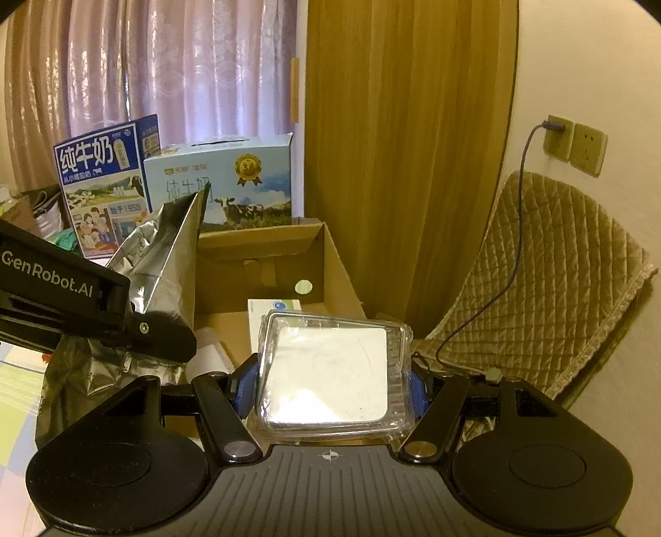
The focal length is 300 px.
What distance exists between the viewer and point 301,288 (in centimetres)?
43.1

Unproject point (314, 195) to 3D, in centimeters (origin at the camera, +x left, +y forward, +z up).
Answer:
(3.4, 67.3, 20.2)

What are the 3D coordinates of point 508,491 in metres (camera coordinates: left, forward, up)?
(-0.034, 0.042, -0.039)

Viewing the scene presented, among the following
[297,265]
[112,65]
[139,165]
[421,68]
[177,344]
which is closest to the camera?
[177,344]

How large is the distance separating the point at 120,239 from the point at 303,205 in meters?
0.405

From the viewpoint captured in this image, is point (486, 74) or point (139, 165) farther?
point (486, 74)

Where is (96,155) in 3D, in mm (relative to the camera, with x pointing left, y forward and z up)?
(439, 421, 244)

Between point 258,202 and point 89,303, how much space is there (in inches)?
18.51

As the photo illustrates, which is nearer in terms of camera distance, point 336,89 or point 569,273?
point 569,273

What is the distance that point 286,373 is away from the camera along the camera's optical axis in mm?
117

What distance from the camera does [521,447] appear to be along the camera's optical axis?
53 millimetres

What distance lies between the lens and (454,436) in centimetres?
6.6

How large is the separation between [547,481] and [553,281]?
0.564 metres

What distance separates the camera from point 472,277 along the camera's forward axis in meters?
0.723

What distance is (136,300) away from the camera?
125 mm

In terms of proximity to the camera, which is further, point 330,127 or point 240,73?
point 240,73

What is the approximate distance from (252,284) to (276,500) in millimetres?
381

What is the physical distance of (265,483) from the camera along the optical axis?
49mm

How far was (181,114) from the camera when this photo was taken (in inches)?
46.59

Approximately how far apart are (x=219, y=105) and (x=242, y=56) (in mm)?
254

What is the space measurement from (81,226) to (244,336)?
0.474m

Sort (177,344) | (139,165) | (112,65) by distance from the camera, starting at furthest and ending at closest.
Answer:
1. (112,65)
2. (139,165)
3. (177,344)

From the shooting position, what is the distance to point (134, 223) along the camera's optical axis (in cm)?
51.7
